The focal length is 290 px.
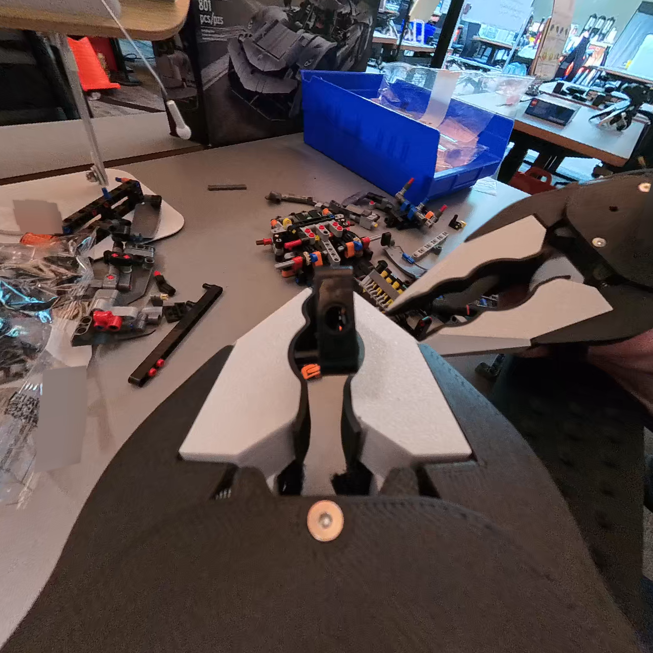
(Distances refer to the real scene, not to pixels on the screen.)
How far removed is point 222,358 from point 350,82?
63.1 cm

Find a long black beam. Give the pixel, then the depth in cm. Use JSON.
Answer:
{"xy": [175, 332], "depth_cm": 21.7}

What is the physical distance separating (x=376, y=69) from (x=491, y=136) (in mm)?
2652

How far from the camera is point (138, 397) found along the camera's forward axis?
19.1 centimetres

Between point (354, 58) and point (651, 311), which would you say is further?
point (354, 58)

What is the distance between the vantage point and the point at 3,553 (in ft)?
0.45

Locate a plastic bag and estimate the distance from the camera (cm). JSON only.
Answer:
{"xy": [17, 290], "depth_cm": 19.0}

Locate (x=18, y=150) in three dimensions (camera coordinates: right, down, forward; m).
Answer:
(-0.388, -0.222, 0.362)

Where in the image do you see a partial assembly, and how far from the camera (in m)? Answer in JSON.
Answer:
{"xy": [104, 204], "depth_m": 0.276}

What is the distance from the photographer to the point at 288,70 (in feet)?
1.55

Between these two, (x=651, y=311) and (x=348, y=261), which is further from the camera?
(x=348, y=261)

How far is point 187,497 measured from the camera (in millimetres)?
57

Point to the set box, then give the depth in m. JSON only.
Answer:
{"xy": [281, 46], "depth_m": 0.439}

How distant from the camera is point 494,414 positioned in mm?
72

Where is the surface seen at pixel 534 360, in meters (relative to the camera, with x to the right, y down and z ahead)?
(0.169, 0.027, 0.237)

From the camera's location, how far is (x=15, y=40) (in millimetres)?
789

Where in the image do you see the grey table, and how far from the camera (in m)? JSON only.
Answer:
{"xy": [224, 257], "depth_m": 0.292}

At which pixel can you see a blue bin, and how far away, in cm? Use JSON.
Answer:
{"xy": [375, 133], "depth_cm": 40.6}

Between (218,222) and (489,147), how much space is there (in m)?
0.46

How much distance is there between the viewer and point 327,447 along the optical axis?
0.19m

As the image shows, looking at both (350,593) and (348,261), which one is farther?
(348,261)

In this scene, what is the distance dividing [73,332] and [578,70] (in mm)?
6484

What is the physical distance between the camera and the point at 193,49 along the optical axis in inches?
14.57
